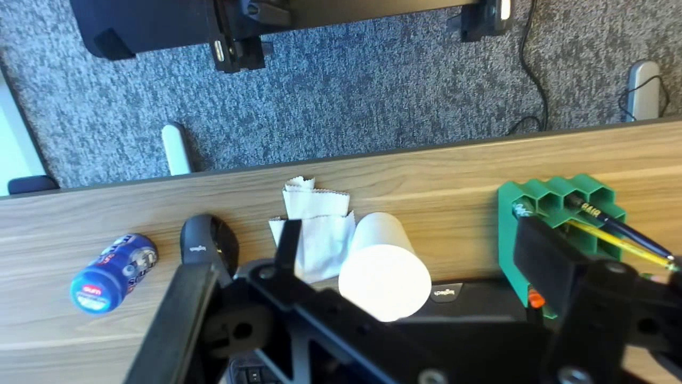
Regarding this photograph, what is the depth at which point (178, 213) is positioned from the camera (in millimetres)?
487

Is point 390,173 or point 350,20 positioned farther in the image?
point 390,173

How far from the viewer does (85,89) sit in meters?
1.20

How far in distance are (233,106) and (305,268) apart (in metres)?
0.82

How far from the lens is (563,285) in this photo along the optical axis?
0.13 metres

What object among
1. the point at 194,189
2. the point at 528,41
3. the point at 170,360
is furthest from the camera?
the point at 528,41

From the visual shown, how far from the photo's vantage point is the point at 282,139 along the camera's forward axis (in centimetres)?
120.0

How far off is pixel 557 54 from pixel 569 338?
3.863ft

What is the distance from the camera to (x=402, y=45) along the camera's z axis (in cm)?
108.0

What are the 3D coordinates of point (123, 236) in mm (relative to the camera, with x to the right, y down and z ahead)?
(-274, 56, 495)

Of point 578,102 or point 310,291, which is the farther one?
point 578,102

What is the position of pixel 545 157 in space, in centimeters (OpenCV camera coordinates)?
(22.5, -3.8, 42.7)

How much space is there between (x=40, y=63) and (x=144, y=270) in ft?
3.51

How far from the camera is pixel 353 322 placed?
0.09 m

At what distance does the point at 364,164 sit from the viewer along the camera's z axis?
0.45 meters

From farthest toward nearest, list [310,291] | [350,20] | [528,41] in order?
[528,41] → [350,20] → [310,291]

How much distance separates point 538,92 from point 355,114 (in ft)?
1.68

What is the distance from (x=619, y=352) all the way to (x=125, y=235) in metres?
0.54

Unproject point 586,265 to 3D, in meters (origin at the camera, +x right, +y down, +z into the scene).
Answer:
(0.078, 0.023, 0.123)

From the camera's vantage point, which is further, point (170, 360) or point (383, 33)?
point (383, 33)

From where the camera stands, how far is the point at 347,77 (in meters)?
1.12

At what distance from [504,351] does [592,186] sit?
38.7 cm

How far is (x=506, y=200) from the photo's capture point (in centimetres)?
42.3
